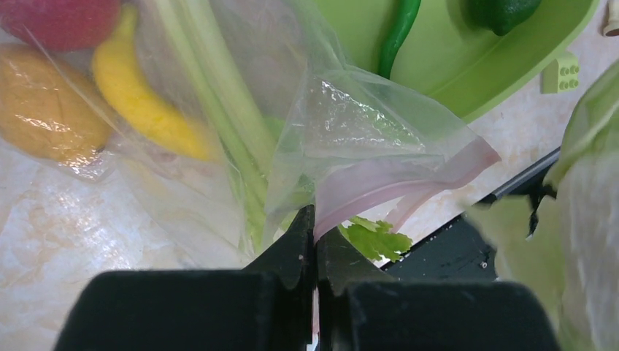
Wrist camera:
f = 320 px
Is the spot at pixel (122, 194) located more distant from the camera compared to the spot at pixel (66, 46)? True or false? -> True.
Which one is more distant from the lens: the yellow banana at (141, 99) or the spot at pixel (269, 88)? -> The spot at pixel (269, 88) is the more distant one.
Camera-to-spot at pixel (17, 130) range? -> Approximately 20.6 centimeters.
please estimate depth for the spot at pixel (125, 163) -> I'd estimate 26.5 centimeters.
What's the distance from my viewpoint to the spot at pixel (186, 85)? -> About 25.4 centimeters from the camera.
